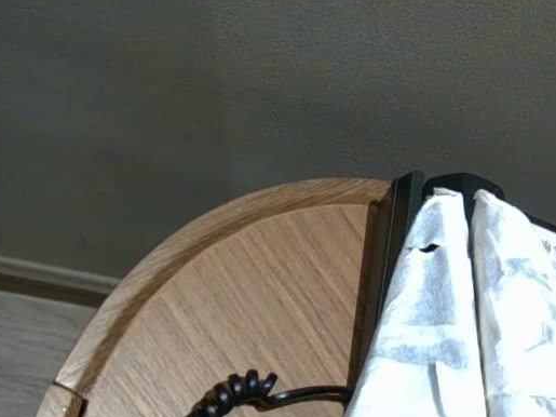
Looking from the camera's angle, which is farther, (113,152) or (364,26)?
(113,152)

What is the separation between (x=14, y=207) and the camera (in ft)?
2.424

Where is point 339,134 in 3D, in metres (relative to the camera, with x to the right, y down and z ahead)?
(0.051, -0.058, 0.557)

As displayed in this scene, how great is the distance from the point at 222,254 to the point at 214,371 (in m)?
0.067

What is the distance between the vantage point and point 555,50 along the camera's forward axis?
1.458ft

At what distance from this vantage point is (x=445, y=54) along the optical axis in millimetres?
460

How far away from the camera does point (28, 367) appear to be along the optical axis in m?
0.889

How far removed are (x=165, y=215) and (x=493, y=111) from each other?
0.348 meters

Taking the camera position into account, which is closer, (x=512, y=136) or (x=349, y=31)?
(x=349, y=31)

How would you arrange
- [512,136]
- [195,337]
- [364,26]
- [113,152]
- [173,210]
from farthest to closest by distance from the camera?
[173,210], [113,152], [512,136], [364,26], [195,337]

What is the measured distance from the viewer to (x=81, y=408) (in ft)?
1.142

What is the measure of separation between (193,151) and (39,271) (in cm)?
35.2

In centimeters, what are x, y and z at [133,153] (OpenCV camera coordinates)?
(-11.5, -4.5, 61.9)

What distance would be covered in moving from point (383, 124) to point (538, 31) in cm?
14.3

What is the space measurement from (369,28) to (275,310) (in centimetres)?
18.7

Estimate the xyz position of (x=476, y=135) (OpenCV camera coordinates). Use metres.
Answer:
(0.157, -0.058, 0.539)

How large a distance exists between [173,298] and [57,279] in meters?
0.530

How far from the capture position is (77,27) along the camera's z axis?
0.480m

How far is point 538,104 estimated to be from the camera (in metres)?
0.494

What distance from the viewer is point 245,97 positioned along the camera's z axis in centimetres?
52.7

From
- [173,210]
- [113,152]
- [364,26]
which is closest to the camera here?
[364,26]

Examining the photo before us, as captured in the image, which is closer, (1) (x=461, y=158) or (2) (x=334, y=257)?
(2) (x=334, y=257)

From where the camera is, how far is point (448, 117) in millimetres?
520
